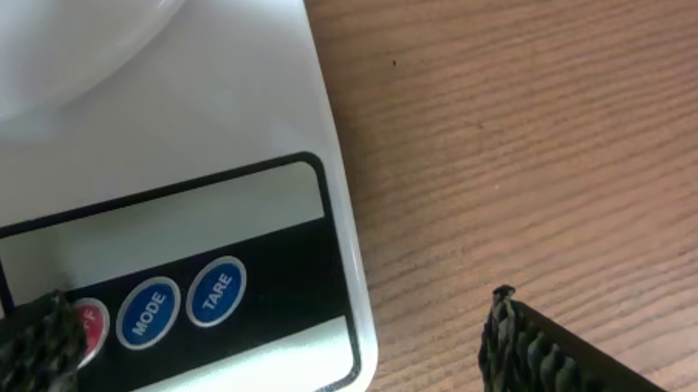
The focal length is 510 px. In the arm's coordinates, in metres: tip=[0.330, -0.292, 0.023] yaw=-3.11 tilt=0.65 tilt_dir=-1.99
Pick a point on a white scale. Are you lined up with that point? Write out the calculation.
White scale: at (297, 372)
Going straight down, the gripper lands at: (261, 316)
Offset right in the image ≈ 0.010 m
Offset up in the image ≈ -0.013 m
Image right, in the arm's axes = (cos(yaw), sin(yaw)) = (cos(-3.11), sin(-3.11)) = (-1.000, -0.032)
Image up, in the arm's axes = (-sin(yaw), cos(yaw)) = (0.032, -1.000)
Move = offset right · image right + offset up · image up = 0.010 · (-1.000, -0.032) + (-0.013) · (0.032, -1.000) = (-0.010, 0.013) m
New position = tip + move = (0.330, -0.292) + (-0.010, 0.013) = (0.320, -0.279) m
Distance to move = √((-0.010)² + 0.013²) = 0.016 m
Lined up (within 0.02 m)? 0.016 < 0.02, so yes
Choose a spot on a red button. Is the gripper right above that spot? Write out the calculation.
Red button: at (90, 323)
Going straight down, the gripper lands at: (261, 316)
Offset right in the image ≈ -0.034 m
Offset up in the image ≈ 0.000 m
Image right, in the arm's axes = (cos(yaw), sin(yaw)) = (cos(-3.11), sin(-3.11)) = (-1.000, -0.032)
Image up, in the arm's axes = (-sin(yaw), cos(yaw)) = (0.032, -1.000)
Move = offset right · image right + offset up · image up = -0.034 · (-1.000, -0.032) + 0.000 · (0.032, -1.000) = (0.034, 0.001) m
New position = tip + move = (0.330, -0.292) + (0.034, 0.001) = (0.364, -0.291) m
Distance to move = √(0.034² + 0.001²) = 0.034 m
Lined up (within 0.02 m)? 0.034 ≥ 0.02, so no
